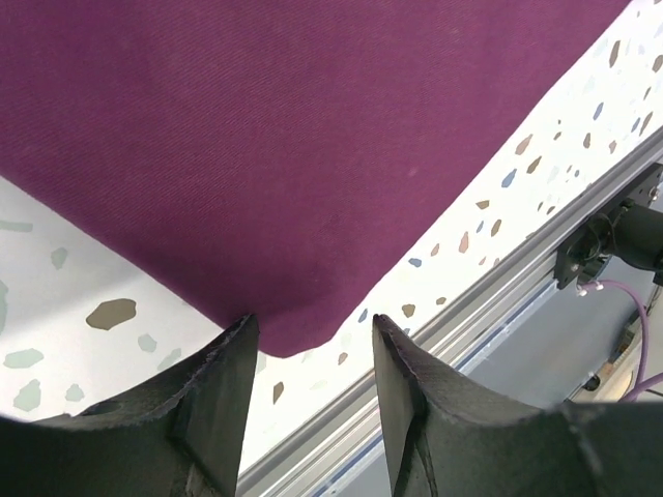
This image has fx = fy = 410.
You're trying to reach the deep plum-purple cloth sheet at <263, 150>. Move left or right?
Left

